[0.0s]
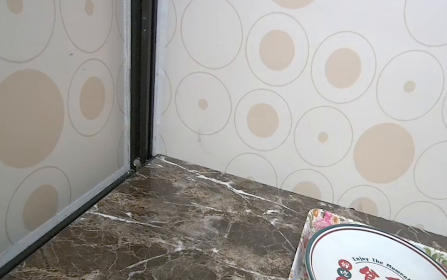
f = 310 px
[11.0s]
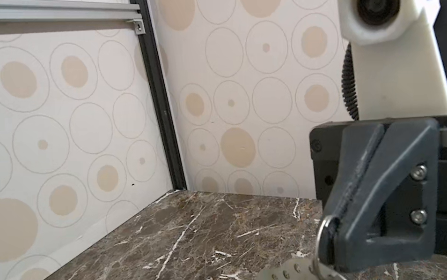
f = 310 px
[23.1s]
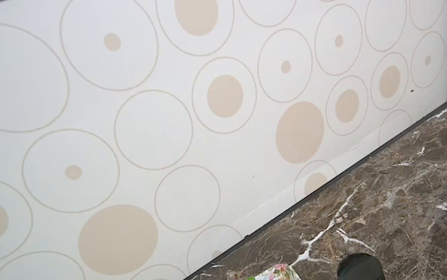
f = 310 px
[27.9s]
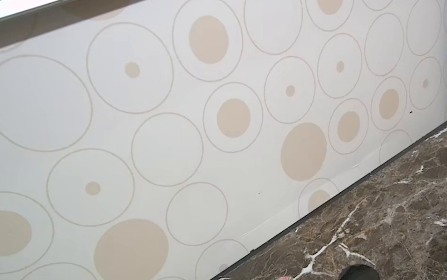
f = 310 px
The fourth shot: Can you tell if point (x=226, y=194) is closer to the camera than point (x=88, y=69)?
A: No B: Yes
A
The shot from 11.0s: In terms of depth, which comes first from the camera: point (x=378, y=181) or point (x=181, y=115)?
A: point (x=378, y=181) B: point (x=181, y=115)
A
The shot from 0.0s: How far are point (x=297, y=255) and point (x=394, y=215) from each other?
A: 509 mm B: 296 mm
B
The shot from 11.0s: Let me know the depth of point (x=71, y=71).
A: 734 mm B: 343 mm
A
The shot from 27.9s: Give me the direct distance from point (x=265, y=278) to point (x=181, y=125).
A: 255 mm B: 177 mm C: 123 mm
A
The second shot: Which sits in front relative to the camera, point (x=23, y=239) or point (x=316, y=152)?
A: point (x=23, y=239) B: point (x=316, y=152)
B
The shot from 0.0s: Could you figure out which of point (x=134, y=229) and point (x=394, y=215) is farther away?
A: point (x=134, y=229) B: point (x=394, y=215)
B
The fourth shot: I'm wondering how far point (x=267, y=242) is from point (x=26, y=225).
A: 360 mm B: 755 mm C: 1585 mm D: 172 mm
A
